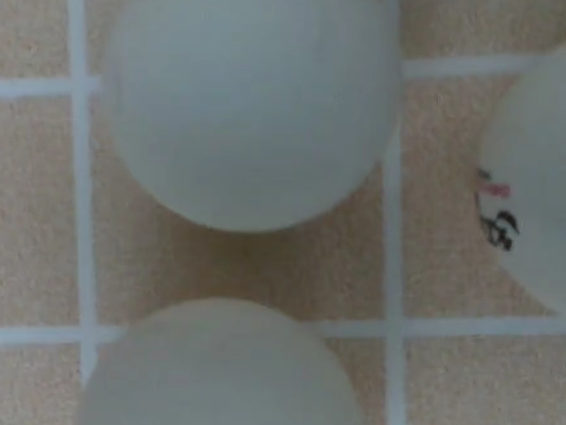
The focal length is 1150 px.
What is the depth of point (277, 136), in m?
0.145
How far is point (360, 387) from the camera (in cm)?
17.7
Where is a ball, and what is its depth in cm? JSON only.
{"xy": [254, 78], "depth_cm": 14.3}
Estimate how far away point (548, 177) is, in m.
0.143
